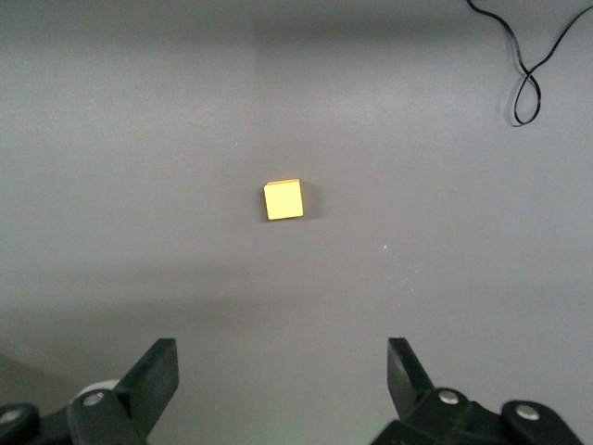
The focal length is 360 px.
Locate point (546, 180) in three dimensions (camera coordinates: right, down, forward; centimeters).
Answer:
(38.8, -6.8, 55.7)

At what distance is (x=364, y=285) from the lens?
592 millimetres

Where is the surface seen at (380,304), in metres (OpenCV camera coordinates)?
(0.136, 0.135, 0.599)

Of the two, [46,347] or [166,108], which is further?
[46,347]

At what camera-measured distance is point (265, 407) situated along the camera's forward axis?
2.096 ft

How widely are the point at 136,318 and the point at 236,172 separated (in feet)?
0.997

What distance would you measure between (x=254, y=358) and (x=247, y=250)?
19.3cm

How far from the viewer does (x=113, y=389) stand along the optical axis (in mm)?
116

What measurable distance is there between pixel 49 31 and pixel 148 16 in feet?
0.487

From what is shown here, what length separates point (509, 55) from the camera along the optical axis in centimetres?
52.3

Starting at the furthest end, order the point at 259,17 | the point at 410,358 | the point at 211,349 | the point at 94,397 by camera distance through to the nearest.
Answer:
the point at 211,349
the point at 259,17
the point at 410,358
the point at 94,397

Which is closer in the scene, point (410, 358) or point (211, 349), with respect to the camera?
point (410, 358)

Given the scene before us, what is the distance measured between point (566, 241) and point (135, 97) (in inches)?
28.18

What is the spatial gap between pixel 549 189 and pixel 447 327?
27.5 centimetres

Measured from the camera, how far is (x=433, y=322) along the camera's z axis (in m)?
0.604

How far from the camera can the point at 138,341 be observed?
0.616 meters

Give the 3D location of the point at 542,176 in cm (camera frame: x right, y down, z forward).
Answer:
(38.1, -7.4, 55.6)

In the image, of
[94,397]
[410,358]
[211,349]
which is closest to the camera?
[94,397]

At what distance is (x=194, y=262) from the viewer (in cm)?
58.8

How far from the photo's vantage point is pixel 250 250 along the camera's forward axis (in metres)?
0.583

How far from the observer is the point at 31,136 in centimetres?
55.1

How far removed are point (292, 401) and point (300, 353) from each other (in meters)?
0.097
